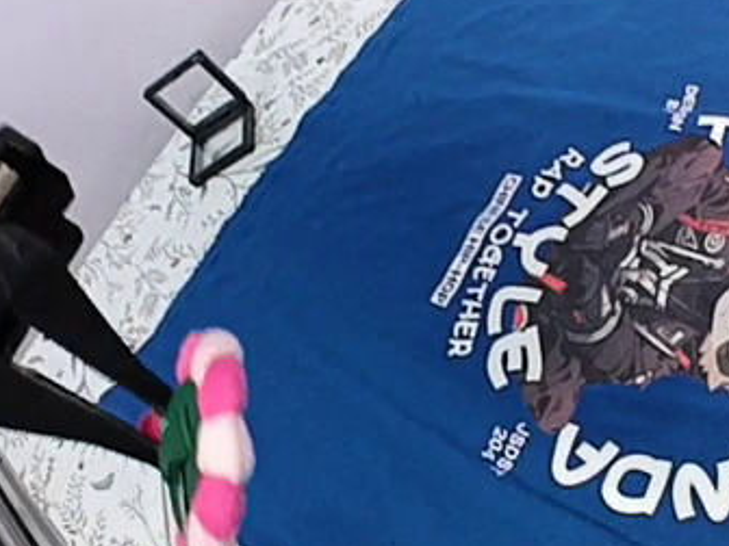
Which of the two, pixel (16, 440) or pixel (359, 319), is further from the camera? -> Pixel (16, 440)
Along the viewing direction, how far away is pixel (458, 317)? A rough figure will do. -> 40 centimetres
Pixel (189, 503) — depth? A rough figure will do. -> 18 centimetres
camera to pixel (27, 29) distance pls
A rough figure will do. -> 65 centimetres
